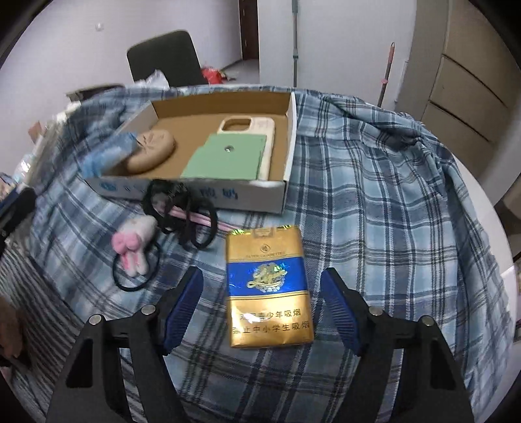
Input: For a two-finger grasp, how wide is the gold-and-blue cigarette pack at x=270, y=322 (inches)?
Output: 2.1 inches
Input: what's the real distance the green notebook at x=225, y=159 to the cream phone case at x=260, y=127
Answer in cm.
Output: 8.1 centimeters
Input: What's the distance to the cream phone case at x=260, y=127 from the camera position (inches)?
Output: 9.2 inches
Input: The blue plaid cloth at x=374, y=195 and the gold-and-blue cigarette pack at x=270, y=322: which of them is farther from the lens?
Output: the blue plaid cloth
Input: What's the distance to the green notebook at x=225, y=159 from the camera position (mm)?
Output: 187 millimeters
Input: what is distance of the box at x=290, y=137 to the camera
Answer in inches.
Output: 7.2 inches
